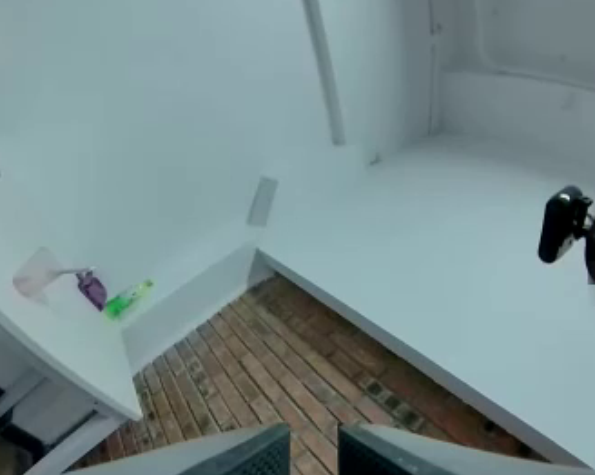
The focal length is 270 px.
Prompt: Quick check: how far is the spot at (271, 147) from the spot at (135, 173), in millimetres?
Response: 584 mm

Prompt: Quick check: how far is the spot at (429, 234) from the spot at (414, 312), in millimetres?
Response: 380 mm

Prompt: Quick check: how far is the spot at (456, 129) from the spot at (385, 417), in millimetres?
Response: 1961 mm

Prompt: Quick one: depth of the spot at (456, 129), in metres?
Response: 1.793 m

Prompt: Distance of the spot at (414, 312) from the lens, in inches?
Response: 27.6 in

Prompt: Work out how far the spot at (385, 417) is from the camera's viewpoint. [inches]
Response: 23.3 in

